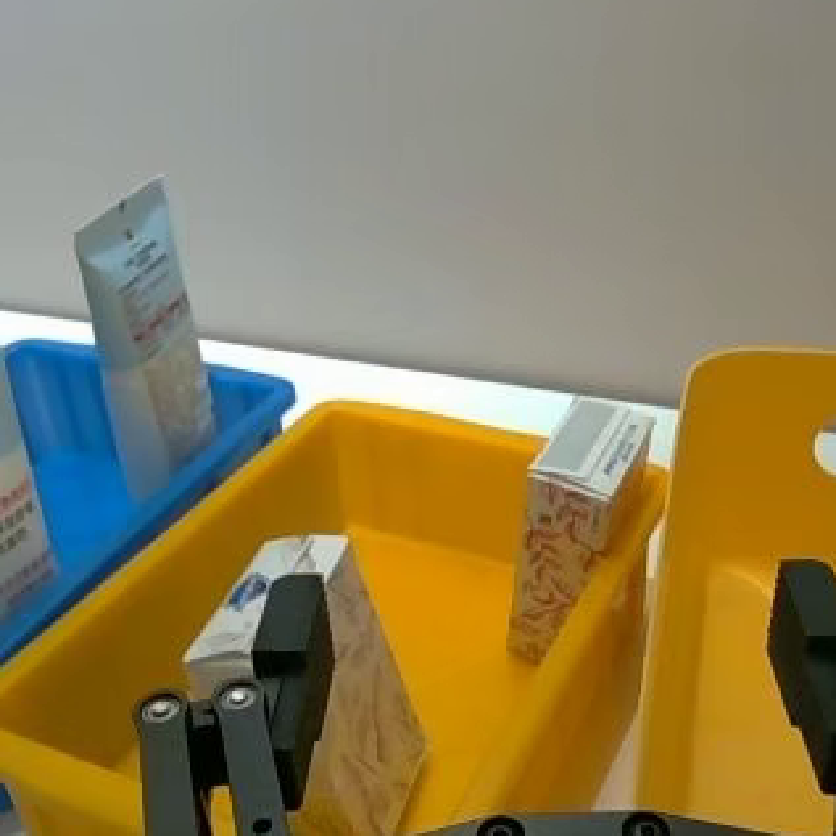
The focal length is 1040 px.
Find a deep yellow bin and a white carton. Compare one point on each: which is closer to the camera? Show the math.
Deep yellow bin: at (420, 489), depth ≈ 50.5 cm
White carton: at (586, 476), depth ≈ 38.7 cm
Compare the depths: 38.7 < 50.5
Closer to the camera: white carton
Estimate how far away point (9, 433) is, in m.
0.377
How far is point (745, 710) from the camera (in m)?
0.428
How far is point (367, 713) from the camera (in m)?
0.355
